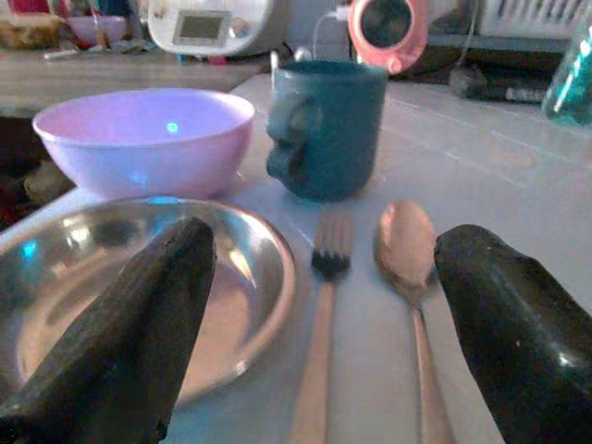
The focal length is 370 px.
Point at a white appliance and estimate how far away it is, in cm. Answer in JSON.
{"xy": [206, 28], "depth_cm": 76.4}
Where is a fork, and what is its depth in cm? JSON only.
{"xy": [331, 253], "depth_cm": 21.9}
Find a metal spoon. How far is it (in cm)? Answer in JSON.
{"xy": [405, 235], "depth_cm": 20.9}
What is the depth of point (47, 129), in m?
0.24
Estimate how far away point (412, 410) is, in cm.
13.8
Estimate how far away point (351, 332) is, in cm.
17.1
